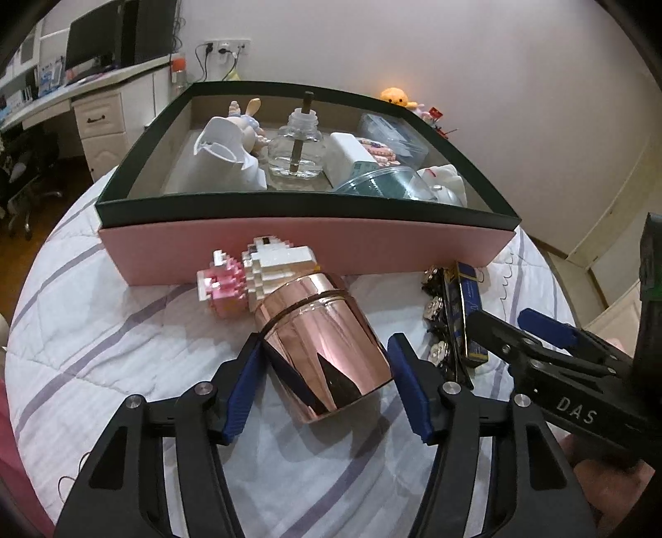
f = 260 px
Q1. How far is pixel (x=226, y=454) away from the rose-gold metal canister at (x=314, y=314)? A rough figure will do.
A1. 7 cm

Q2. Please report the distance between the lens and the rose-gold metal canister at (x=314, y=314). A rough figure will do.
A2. 9 cm

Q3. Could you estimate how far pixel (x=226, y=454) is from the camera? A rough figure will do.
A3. 8 cm

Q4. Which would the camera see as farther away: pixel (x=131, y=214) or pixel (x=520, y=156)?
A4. pixel (x=520, y=156)

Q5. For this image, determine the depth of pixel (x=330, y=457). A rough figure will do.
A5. 9 cm

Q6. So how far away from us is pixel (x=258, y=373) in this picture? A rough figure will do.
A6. 10 cm

